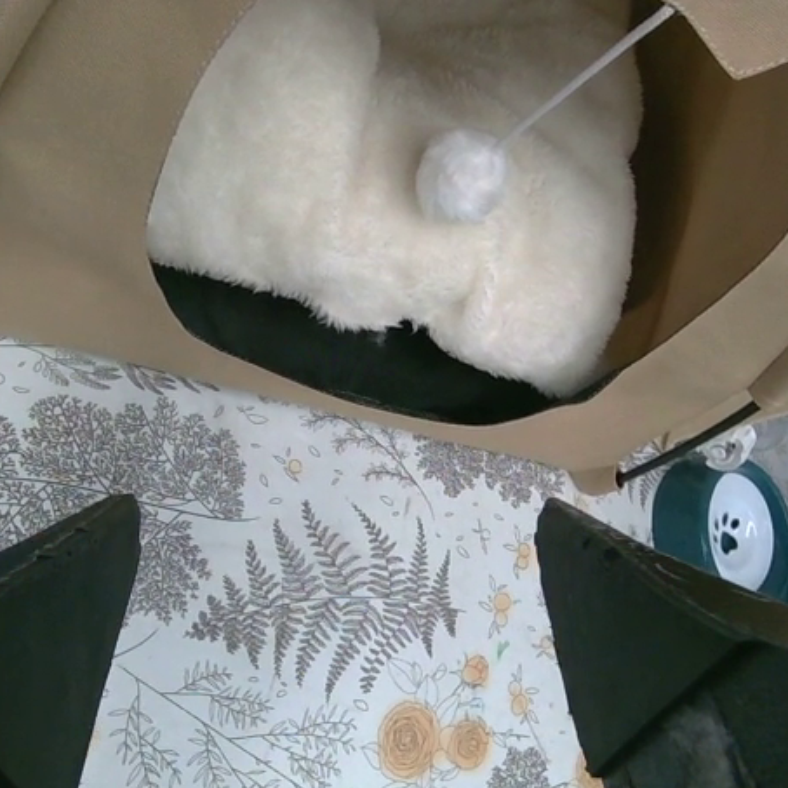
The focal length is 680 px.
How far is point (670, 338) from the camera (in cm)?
31.7
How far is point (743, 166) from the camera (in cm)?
29.4
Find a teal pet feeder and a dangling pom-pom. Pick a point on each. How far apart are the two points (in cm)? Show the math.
Teal pet feeder: pixel (724, 522), depth ~ 49.4 cm
Dangling pom-pom: pixel (465, 164), depth ~ 26.5 cm
Gap across the image ~ 29.1 cm
Depth gap = 49.4 - 26.5 = 22.9 cm
Total distance = sqrt(gap across the image**2 + depth gap**2) = sqrt(29.1**2 + 22.9**2) = 37.0 cm
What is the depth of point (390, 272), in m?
0.31
